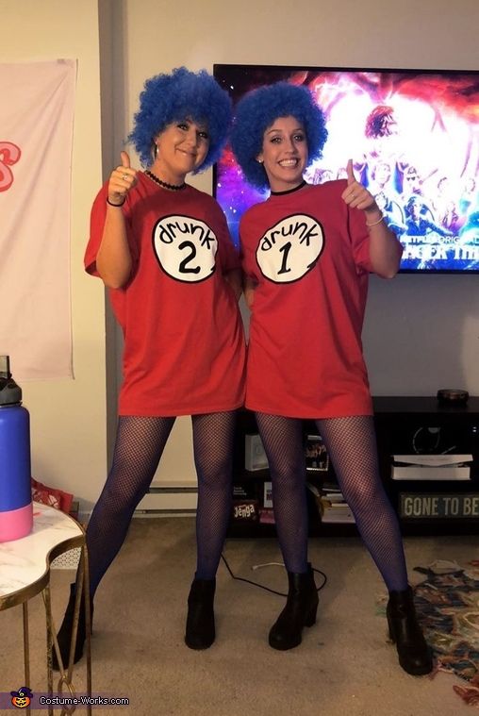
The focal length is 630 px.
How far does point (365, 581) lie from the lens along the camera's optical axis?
2020 millimetres

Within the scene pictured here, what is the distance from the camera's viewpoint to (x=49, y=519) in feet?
3.26

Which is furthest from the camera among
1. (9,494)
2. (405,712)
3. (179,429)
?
(179,429)

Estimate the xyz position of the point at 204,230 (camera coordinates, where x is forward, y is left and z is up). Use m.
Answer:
(1.58, 0.09, 0.32)

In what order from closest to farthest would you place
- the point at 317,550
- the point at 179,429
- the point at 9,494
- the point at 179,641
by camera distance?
the point at 9,494, the point at 179,641, the point at 317,550, the point at 179,429

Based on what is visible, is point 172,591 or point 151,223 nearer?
point 151,223

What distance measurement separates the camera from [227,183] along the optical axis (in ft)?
7.64

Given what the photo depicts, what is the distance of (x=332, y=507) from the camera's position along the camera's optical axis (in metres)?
2.28

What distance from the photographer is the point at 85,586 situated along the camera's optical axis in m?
0.98

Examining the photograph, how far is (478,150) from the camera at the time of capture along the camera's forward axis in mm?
2387

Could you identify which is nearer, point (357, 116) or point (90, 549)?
point (90, 549)

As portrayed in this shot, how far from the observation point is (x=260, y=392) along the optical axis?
160 centimetres

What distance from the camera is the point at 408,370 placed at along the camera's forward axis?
8.78 feet

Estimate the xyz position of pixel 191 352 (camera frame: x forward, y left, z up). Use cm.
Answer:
(154, 12, 1)

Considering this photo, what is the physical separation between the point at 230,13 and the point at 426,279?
4.34 ft

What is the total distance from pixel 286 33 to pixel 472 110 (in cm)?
79

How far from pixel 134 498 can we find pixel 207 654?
44 centimetres

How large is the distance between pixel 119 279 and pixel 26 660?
822 millimetres

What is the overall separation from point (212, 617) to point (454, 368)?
5.10 ft

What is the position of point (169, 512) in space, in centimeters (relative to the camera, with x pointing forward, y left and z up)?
(264, 29, -65)

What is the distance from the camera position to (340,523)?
2281mm

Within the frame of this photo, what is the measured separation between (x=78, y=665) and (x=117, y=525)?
0.34m
